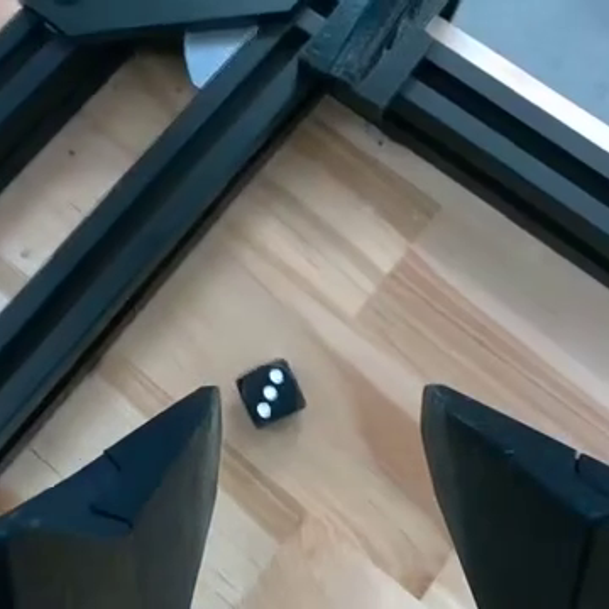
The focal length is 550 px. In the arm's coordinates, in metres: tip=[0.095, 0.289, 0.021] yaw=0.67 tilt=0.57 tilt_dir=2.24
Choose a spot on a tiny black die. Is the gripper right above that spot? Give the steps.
Tiny black die: pixel (269, 393)
Spot straight below the gripper: (314, 412)
Offset right in the picture ~ -0.011 m
Offset up in the picture ~ 0.004 m
Picture right, in the arm's axes = (cos(yaw), sin(yaw)) = (cos(0.67), sin(0.67)) = (0.784, 0.621)
Picture up, in the arm's axes = (-sin(yaw), cos(yaw)) = (-0.621, 0.784)
Move = offset right * picture right + offset up * picture up = -0.011 * (0.784, 0.621) + 0.004 * (-0.621, 0.784) = (-0.011, -0.004) m
Target = tip + move = (0.095, 0.289) + (-0.011, -0.004) = (0.084, 0.285) m
Distance to move = sqrt((-0.011)**2 + (-0.004)**2) = 0.012 m
Lined up (within 0.02 m)? 0.012 < 0.02, so yes
